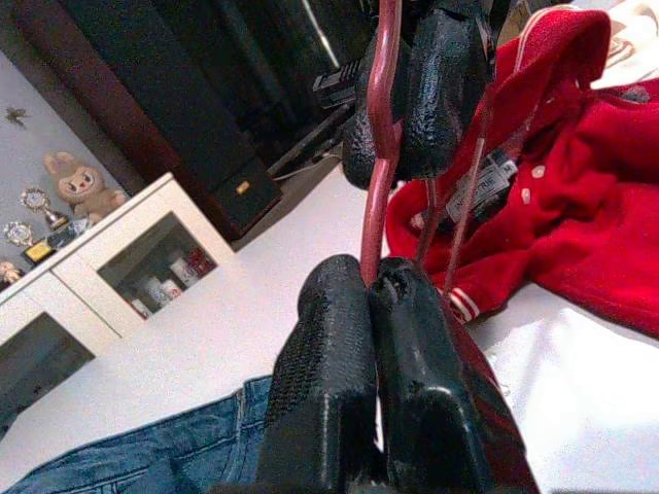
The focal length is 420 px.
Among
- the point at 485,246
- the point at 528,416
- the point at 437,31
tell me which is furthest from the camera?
the point at 485,246

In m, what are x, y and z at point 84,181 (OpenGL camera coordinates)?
(-0.728, 0.190, -1.216)

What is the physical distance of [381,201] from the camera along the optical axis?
0.308 ft

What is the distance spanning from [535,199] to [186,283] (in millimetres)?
1015

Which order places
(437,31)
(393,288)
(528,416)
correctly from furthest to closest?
(528,416)
(437,31)
(393,288)

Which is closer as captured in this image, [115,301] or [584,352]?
[584,352]

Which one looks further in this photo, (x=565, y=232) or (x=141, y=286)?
(x=141, y=286)

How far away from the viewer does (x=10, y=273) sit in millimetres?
1056

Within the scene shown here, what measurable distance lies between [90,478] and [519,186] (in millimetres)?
397

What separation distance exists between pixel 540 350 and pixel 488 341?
1.33 inches

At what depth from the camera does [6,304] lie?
870mm

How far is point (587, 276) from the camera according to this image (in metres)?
0.251

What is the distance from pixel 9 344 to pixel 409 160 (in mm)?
1060

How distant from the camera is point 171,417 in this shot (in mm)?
358

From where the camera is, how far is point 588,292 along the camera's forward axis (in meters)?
0.247

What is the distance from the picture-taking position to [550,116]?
32.7 cm

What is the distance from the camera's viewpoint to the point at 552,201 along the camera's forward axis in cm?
30.3

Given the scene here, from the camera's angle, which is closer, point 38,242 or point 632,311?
point 632,311

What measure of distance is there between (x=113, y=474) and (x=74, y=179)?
3.646 feet

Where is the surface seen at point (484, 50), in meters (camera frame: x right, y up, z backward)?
(0.051, 0.066, -0.141)

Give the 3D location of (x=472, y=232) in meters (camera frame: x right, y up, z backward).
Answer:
(0.113, 0.012, -0.340)

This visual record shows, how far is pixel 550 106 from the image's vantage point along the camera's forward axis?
32.6 centimetres

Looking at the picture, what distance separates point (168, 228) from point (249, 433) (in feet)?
2.983
